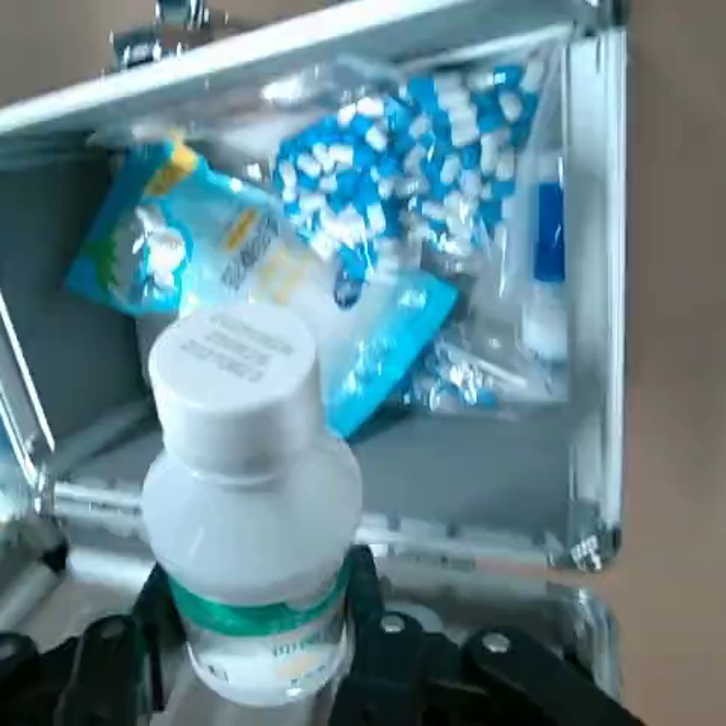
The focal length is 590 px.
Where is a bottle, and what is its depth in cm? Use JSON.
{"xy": [251, 492], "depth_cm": 10.5}
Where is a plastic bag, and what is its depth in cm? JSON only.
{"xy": [238, 242], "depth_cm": 26.8}
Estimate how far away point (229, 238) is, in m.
0.269
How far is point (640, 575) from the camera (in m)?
0.295
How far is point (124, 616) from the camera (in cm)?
11.2
